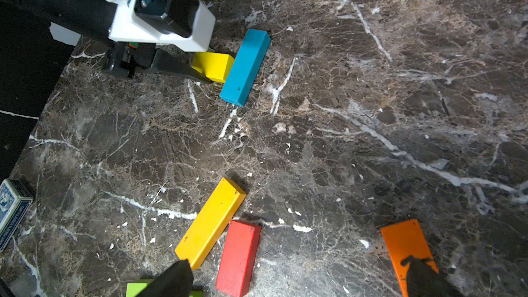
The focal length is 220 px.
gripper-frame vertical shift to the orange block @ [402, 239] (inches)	1.9 down
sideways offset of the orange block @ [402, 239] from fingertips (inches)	3.3 right
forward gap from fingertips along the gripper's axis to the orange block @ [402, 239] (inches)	2.3
